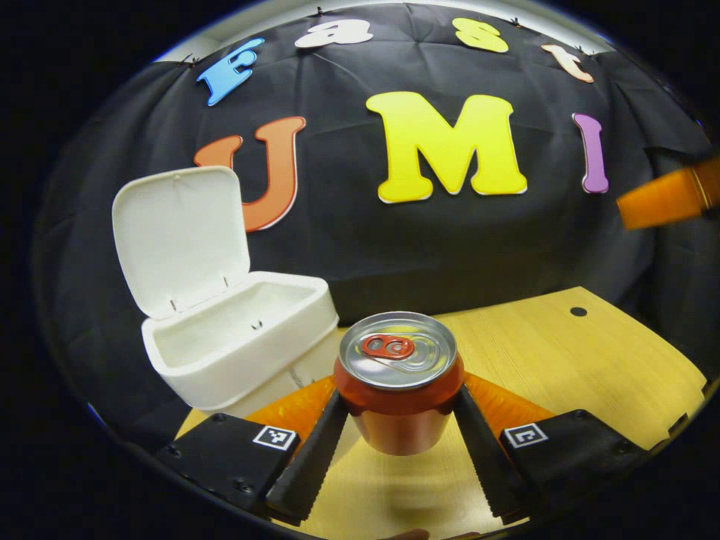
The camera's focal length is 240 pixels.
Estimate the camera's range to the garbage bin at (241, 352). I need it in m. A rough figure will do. The camera is 0.15 meters from the garbage bin at (241, 352).
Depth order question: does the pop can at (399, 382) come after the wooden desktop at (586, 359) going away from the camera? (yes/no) No
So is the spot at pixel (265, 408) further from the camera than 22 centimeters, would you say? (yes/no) No
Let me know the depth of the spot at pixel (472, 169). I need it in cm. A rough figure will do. Estimated at 42 centimeters.
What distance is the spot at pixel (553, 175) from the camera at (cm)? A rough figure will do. Around 39 centimeters.
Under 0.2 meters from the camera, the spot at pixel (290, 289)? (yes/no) No
